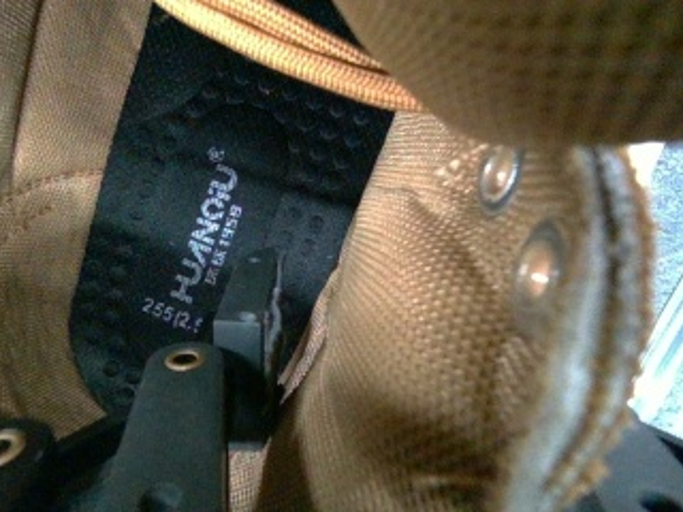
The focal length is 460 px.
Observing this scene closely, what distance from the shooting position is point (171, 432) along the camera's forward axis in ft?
0.193

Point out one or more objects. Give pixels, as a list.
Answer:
- black perforated insole [205,203]

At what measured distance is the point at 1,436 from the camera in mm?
57

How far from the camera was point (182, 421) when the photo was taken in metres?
0.061

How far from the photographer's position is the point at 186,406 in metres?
0.063

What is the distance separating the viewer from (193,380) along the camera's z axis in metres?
0.068

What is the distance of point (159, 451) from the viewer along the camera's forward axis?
5.6cm

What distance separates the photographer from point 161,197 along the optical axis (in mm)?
137
